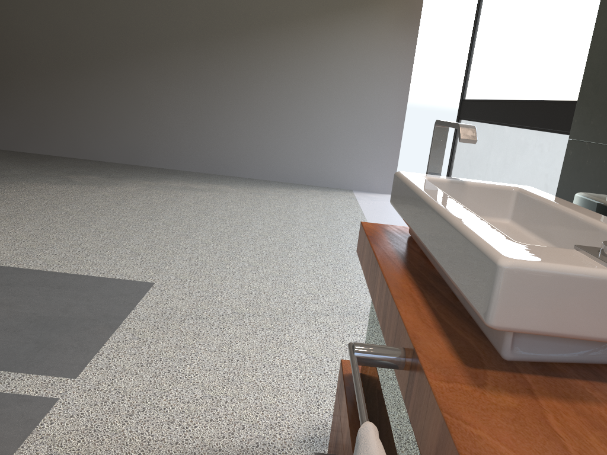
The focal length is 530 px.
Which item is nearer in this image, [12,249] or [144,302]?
[144,302]

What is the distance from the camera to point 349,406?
4.11 ft

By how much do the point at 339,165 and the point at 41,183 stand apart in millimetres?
3168

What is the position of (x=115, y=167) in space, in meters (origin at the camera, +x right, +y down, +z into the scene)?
(-2.12, -0.62, 5.92)

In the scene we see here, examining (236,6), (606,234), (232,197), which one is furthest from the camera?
(236,6)

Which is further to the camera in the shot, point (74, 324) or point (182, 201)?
point (182, 201)

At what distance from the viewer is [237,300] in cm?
259

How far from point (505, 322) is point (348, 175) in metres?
5.68

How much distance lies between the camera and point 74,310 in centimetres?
227

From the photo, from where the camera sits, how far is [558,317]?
1.98 ft

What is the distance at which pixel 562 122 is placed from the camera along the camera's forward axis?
148cm

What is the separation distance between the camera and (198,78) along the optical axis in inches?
236

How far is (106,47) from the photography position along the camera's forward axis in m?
5.93

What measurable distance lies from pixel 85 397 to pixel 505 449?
1517mm

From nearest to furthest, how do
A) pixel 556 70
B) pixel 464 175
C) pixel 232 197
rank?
pixel 556 70, pixel 464 175, pixel 232 197

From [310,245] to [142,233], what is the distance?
115 centimetres

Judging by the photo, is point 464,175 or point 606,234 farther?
point 464,175

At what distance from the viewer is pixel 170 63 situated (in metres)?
5.96

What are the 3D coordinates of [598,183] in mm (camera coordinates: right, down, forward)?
(633, -83, 1126)

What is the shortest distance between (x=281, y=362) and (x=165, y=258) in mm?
1307

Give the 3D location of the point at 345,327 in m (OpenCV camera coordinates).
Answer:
(0.19, 0.49, 2.43)

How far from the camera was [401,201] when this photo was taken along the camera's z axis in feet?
3.87

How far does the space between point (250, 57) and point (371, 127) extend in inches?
62.8
